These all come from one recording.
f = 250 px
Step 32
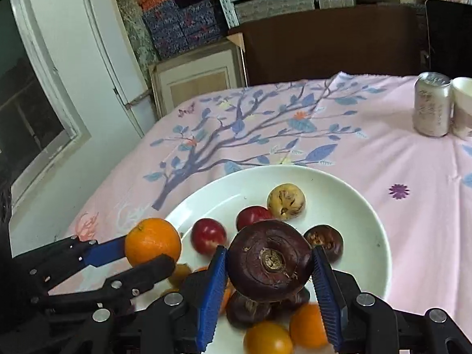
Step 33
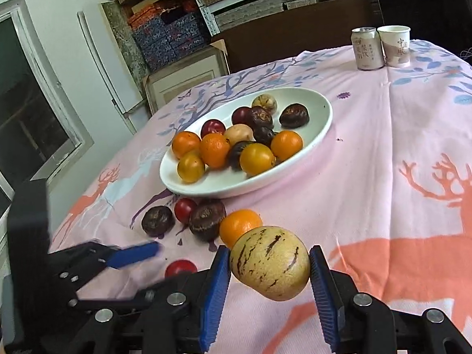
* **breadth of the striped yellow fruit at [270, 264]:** 0.039 metres
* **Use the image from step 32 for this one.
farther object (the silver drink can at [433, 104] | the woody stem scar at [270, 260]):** the silver drink can
